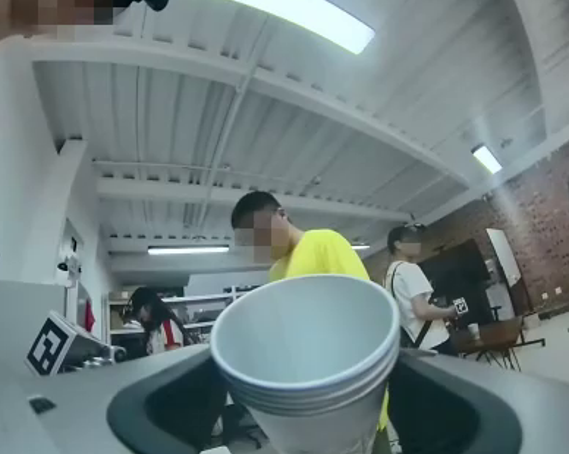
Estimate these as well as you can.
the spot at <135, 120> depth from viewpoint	1.7 m
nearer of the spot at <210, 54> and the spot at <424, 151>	The spot at <210, 54>
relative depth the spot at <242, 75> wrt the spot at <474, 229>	-1.9 m
